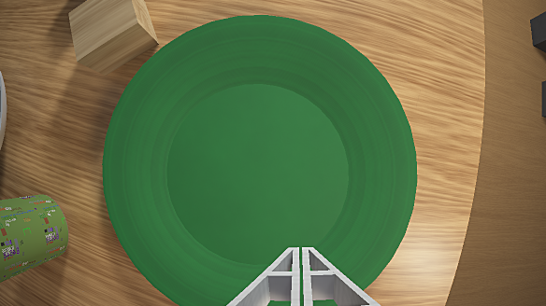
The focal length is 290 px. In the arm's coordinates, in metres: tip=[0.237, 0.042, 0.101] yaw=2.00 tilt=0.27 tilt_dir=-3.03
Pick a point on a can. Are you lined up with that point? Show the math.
Can: pixel (30, 233)
Going straight down, the gripper lands at: (285, 198)
Error right in the image ≈ -0.216 m
Error up in the image ≈ -0.032 m
Image right, in the arm's axes = (cos(yaw), sin(yaw)) = (cos(2.00), sin(2.00)) = (-0.416, 0.909)
Image up, in the arm's axes = (-sin(yaw), cos(yaw)) = (-0.909, -0.416)
Move = error right × image right + error up × image up = -0.216 × (-0.416, 0.909) + (-0.032) × (-0.909, -0.416) = (0.119, -0.183) m
Target = tip + move = (0.237, 0.042) + (0.119, -0.183) = (0.356, -0.141) m
Distance to move = √(0.119² + (-0.183)²) = 0.218 m
Lined up (within 0.02 m)? 0.218 ≥ 0.02, so no
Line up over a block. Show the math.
Block: pixel (111, 28)
Going straight down, the gripper lands at: (285, 198)
Error right in the image ≈ -0.138 m
Error up in the image ≈ 0.134 m
Image right, in the arm's axes = (cos(yaw), sin(yaw)) = (cos(2.00), sin(2.00)) = (-0.416, 0.909)
Image up, in the arm's axes = (-sin(yaw), cos(yaw)) = (-0.909, -0.416)
Move = error right × image right + error up × image up = -0.138 × (-0.416, 0.909) + 0.134 × (-0.909, -0.416) = (-0.064, -0.181) m
Target = tip + move = (0.237, 0.042) + (-0.064, -0.181) = (0.173, -0.139) m
Distance to move = √((-0.064)² + (-0.181)²) = 0.192 m
Lined up already (within 0.02 m)? 0.192 ≥ 0.02, so no
